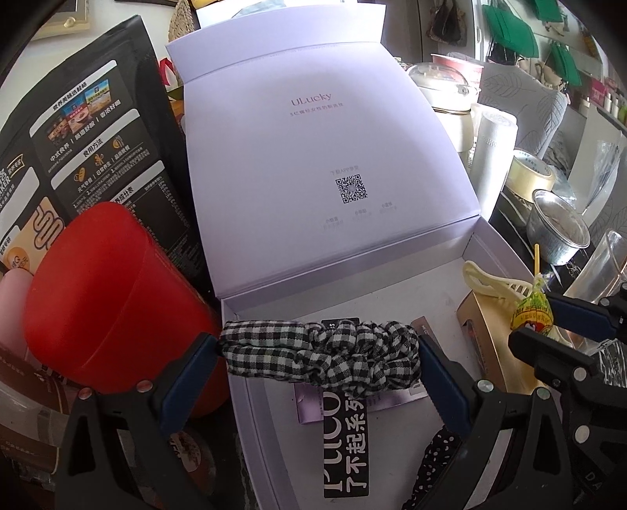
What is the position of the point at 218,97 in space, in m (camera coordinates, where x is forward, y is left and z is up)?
(0.167, 0.085, 0.152)

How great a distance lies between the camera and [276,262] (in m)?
0.157

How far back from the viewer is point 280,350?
9.3 cm

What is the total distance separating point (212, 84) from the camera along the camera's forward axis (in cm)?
16.8

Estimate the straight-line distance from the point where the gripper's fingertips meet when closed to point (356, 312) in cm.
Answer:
7.3

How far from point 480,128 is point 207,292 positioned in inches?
12.47

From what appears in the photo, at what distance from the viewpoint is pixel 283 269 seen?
0.157m

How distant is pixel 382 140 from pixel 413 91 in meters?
0.081

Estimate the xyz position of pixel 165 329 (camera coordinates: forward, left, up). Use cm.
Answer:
(10.2, 7.4, -3.2)

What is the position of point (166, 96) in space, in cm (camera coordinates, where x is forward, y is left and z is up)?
(12.3, 11.1, 12.9)

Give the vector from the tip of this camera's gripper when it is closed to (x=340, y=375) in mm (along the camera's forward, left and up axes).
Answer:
(-46, -11, -7)

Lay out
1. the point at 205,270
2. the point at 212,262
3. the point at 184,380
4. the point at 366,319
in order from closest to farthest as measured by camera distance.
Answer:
the point at 184,380, the point at 212,262, the point at 366,319, the point at 205,270

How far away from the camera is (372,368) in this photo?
0.285ft

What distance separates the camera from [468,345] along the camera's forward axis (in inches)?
6.18

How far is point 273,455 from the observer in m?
0.119

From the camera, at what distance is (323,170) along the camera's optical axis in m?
0.162

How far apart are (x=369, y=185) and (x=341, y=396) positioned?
0.460 feet

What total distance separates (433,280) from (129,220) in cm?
23.0

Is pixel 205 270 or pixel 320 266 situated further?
pixel 205 270

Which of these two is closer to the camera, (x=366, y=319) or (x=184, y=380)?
(x=184, y=380)

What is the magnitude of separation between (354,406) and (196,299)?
11.6 cm

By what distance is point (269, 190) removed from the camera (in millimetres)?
160

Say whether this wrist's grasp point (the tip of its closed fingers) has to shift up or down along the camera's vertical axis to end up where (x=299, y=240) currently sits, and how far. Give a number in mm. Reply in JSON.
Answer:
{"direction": "up", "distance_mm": 51}

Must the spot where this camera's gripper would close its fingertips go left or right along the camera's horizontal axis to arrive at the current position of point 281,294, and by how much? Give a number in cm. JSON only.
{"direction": "left", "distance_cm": 2.1}

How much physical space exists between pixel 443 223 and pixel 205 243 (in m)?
0.177

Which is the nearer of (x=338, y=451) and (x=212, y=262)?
(x=338, y=451)

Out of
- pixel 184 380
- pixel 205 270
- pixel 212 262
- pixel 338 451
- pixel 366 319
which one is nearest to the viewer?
pixel 184 380
